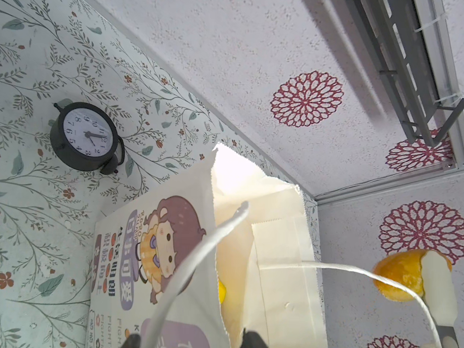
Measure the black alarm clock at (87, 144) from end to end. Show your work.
True size ≈ 9.4 cm
Endpoints: (84, 170), (92, 105)
Size in the image = √((92 − 84)² + (170 − 105)²) = 65 px
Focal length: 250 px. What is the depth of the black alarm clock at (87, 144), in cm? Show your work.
Depth = focal length × true size ÷ size in the image = 250 × 9.4 ÷ 65 = 36.2 cm
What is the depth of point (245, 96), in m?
0.645
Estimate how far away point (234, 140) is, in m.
0.675
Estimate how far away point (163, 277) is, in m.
0.200
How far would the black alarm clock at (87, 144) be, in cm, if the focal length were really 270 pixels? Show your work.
Depth = focal length × true size ÷ size in the image = 270 × 9.4 ÷ 65 = 39.0 cm
